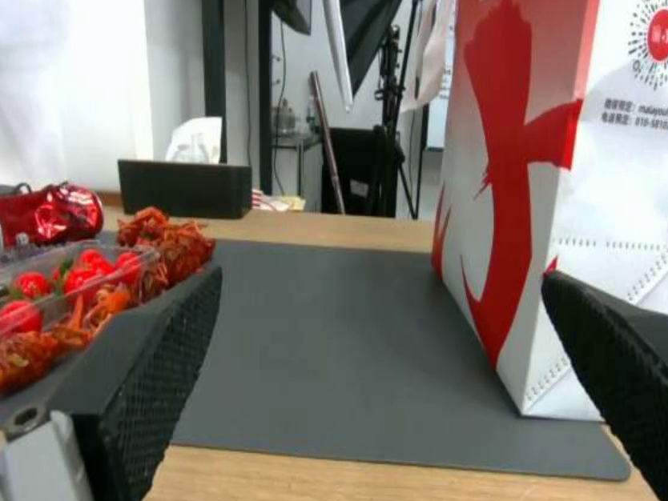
| excess range of the point at column 346, row 16 relative to the point at column 304, row 394 (m) | 0.988 |
| excess range of the point at column 364, row 135 relative to the point at column 459, row 459 (m) | 2.506 |
| excess range of the point at column 118, row 46 relative to the point at column 264, row 391 (m) | 0.518 |
| spatial distance the point at column 6, row 369 to the point at column 264, row 391 (m) | 0.175 |
| 3D distance between the point at column 304, row 394 and the point at column 118, row 46 (m) | 0.773 |
| depth to the point at column 6, row 369 (m) | 0.273 |
